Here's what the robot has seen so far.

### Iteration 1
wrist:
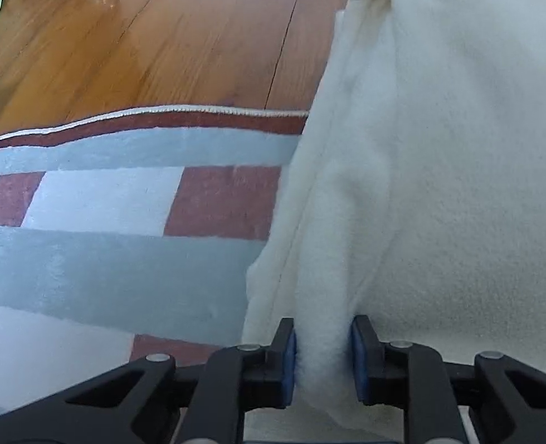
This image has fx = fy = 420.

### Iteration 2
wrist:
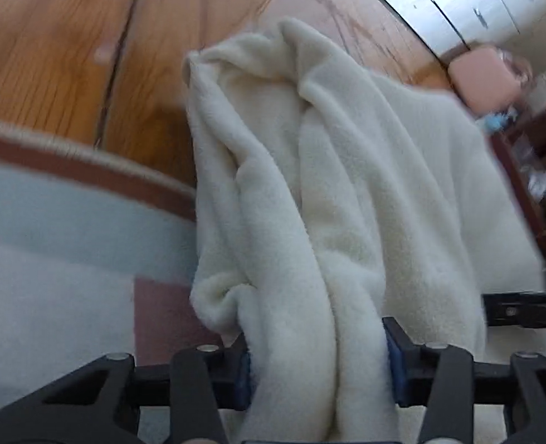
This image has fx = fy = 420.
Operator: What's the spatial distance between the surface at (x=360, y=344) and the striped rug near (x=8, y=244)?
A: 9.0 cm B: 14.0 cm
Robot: B: 14.0 cm
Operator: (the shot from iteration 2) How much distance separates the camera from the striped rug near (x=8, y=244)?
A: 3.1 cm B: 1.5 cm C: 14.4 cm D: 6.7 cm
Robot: C: 14.4 cm
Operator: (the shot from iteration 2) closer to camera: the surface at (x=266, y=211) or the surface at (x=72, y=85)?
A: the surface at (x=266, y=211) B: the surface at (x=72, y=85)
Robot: A: the surface at (x=266, y=211)
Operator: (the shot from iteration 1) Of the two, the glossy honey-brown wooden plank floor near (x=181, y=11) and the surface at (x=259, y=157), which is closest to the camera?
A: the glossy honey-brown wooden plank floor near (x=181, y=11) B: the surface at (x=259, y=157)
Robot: B: the surface at (x=259, y=157)
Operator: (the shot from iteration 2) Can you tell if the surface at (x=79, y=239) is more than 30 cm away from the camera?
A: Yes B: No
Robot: B: No
